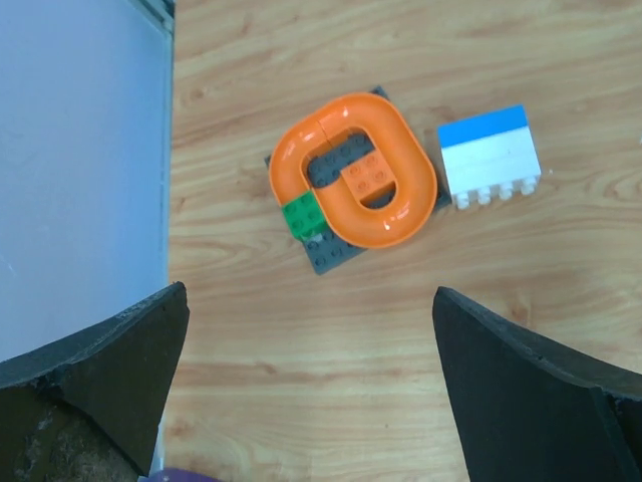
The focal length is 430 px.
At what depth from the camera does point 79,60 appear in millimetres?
421

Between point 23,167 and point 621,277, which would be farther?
point 23,167

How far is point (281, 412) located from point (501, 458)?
29.9 centimetres

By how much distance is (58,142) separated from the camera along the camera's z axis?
15.19 inches

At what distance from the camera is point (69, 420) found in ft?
0.247

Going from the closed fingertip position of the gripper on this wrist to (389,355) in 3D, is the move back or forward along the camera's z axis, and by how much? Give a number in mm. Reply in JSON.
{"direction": "forward", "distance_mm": 200}

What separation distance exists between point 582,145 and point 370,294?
201mm

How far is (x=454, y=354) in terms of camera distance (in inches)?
5.00

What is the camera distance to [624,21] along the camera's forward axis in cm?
34.4

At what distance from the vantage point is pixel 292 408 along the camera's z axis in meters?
0.367

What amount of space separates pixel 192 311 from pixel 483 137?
0.995 ft

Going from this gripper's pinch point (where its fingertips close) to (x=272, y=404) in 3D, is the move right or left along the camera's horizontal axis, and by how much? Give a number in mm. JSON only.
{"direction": "left", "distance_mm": 38}

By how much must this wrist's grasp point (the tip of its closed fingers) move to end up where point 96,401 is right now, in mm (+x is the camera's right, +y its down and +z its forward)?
(-41, 13, -64)

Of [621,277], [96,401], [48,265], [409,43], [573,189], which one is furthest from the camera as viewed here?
[409,43]

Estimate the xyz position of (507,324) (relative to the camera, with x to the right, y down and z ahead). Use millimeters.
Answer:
(46, 21, 107)

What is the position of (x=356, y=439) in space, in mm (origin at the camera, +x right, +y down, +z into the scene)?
(28, 158, 344)

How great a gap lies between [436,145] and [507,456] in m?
0.314

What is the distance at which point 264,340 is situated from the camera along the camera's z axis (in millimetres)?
389

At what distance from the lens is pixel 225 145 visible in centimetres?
45.1

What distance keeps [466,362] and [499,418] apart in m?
0.021

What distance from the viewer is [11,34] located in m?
0.357

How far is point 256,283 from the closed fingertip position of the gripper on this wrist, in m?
0.262

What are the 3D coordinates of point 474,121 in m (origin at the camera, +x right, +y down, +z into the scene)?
(0.118, -0.092, 0.334)

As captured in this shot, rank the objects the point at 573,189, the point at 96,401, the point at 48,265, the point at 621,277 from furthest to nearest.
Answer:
the point at 48,265
the point at 573,189
the point at 621,277
the point at 96,401

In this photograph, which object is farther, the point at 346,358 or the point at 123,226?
the point at 123,226

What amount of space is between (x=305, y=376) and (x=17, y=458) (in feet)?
1.049
